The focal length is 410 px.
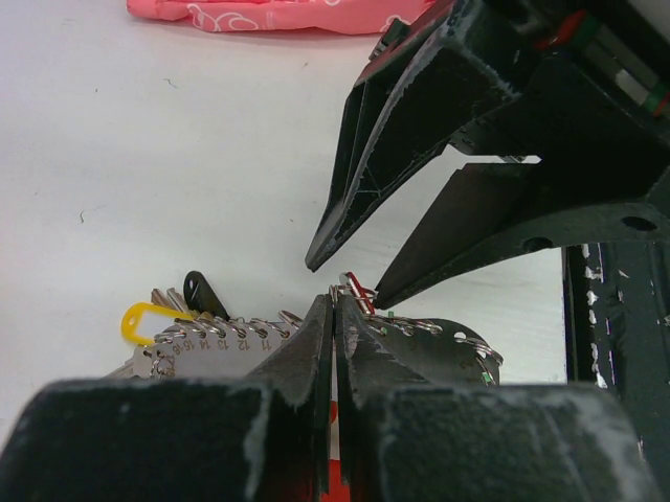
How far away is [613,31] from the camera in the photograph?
0.269ft

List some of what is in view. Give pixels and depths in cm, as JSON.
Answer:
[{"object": "black key", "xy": [204, 295], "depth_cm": 23.0}]

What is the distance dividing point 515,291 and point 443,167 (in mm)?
99

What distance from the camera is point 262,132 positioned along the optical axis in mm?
302

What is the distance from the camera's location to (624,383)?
0.697 feet

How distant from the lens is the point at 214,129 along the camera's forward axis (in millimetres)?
303

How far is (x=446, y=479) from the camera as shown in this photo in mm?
29

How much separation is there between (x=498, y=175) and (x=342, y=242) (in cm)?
6.3

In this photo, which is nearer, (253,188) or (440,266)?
(440,266)

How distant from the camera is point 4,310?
0.752 feet

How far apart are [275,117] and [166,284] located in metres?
0.15

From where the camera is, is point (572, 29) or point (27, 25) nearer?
point (572, 29)

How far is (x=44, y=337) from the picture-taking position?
0.22m

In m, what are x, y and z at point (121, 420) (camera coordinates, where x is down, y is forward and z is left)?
(0.013, 0.031, 0.017)

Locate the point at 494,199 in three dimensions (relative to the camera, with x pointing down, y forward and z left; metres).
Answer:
(-0.018, 0.144, -0.054)

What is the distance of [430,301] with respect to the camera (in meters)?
0.24

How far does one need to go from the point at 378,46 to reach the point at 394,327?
0.356ft

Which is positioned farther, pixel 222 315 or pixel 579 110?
pixel 222 315
